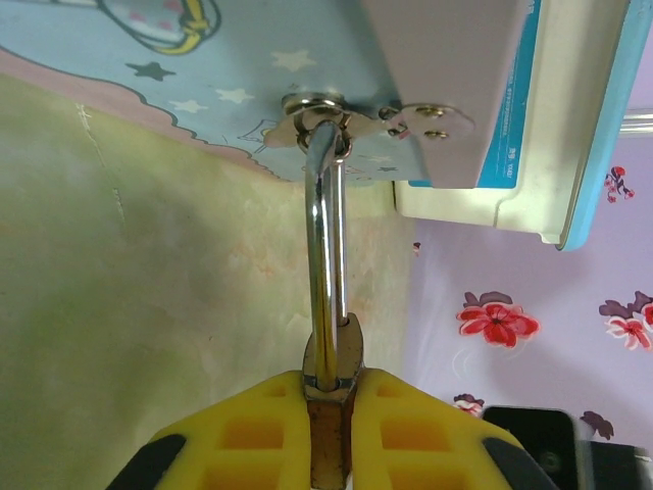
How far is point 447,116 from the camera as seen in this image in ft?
0.260

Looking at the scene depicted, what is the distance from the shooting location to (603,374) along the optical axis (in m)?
0.565

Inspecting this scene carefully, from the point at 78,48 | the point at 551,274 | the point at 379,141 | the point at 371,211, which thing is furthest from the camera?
the point at 551,274

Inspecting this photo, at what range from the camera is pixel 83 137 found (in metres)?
0.076

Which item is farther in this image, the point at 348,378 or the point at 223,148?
the point at 223,148

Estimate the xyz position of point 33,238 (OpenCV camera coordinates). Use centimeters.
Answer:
(-5.0, -0.1, 6.8)

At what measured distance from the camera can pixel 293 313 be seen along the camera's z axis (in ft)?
0.590

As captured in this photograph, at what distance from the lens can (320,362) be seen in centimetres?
8.3

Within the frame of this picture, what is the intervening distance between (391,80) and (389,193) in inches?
13.80

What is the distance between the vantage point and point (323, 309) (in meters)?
0.085

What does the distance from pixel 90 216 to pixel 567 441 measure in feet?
0.630

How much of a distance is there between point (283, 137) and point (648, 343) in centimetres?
68.7

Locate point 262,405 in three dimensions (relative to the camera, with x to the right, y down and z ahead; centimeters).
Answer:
(-1.2, 3.0, 7.4)

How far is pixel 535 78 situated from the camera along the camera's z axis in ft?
1.018

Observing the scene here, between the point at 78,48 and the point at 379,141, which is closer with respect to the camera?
the point at 78,48

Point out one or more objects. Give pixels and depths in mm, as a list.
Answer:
- metal hasp [324,107]: 77 mm
- brass padlock [333,352]: 84 mm

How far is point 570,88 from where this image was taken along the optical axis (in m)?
0.301

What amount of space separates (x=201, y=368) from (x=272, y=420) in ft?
0.175
